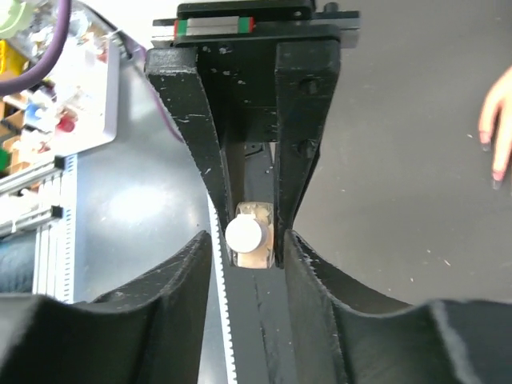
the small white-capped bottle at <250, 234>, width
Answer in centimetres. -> 2.6 centimetres
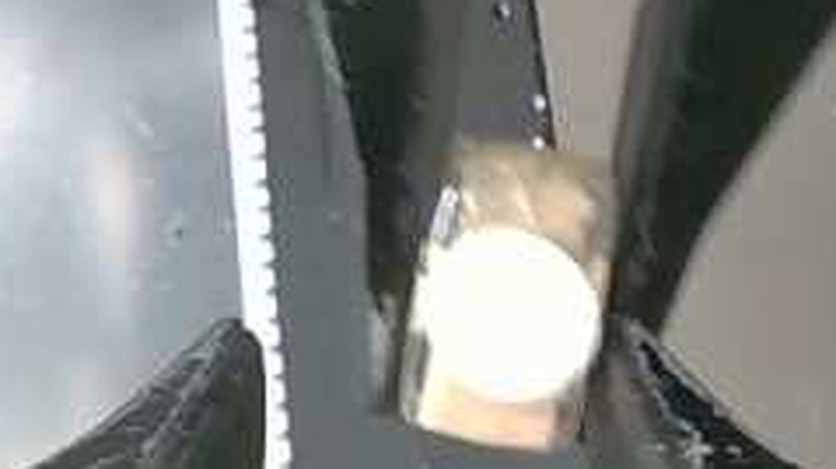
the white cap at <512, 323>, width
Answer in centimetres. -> 1.7 centimetres
